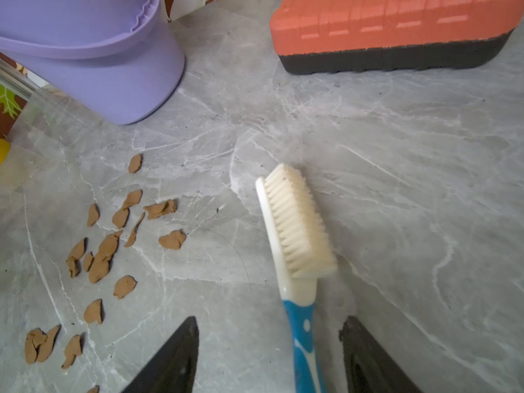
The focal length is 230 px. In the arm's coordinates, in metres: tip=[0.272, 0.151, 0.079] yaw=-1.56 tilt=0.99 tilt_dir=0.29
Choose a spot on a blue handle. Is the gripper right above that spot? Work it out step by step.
Blue handle: pixel (302, 330)
Spot straight below the gripper: (298, 328)
Error right in the image ≈ 0.002 m
Error up in the image ≈ -0.001 m
Image right, in the arm's axes = (cos(yaw), sin(yaw)) = (cos(-1.56), sin(-1.56)) = (0.011, -1.000)
Image up, in the arm's axes = (-sin(yaw), cos(yaw)) = (1.000, 0.011)
Move = error right × image right + error up × image up = 0.002 × (0.011, -1.000) + (-0.001) × (1.000, 0.011) = (-0.001, -0.002) m
Goal = tip + move = (0.272, 0.151) + (-0.001, -0.002) = (0.271, 0.149) m
Length of the move = √((-0.001)² + (-0.002)²) = 0.002 m
Lined up (within 0.02 m)? 0.002 < 0.02, so yes
